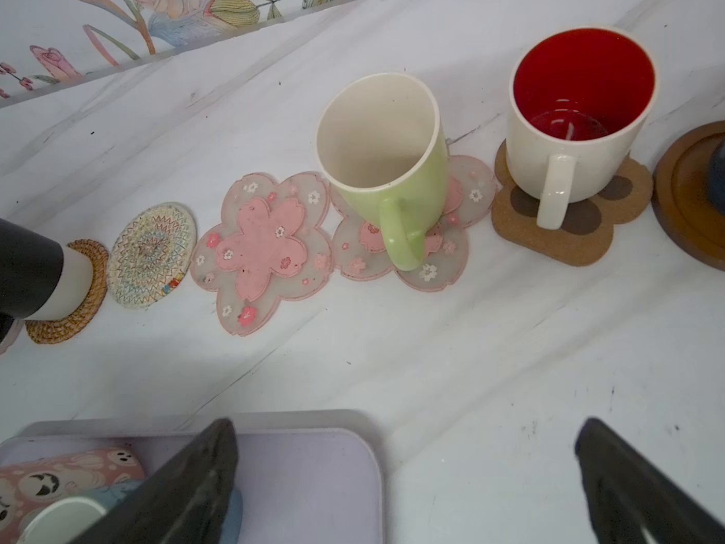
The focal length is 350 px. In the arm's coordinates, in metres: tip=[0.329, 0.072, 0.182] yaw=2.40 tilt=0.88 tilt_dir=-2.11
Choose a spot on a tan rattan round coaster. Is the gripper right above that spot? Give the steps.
Tan rattan round coaster: at (63, 330)
Spot straight below the gripper: (457, 410)
Error right in the picture ≈ -0.398 m
Error up in the picture ≈ 0.071 m
Picture right, in the arm's axes = (cos(yaw), sin(yaw)) = (cos(2.40), sin(2.40)) = (-0.737, 0.675)
Picture up, in the arm's axes = (-sin(yaw), cos(yaw)) = (-0.675, -0.737)
Move = error right × picture right + error up × picture up = -0.398 × (-0.737, 0.675) + 0.071 × (-0.675, -0.737) = (0.245, -0.321) m
Goal = tip + move = (0.329, 0.072) + (0.245, -0.321) = (0.574, -0.249) m
Length of the move = √(0.245² + (-0.321)²) = 0.404 m
Lined up (within 0.02 m)? 0.404 ≥ 0.02, so no
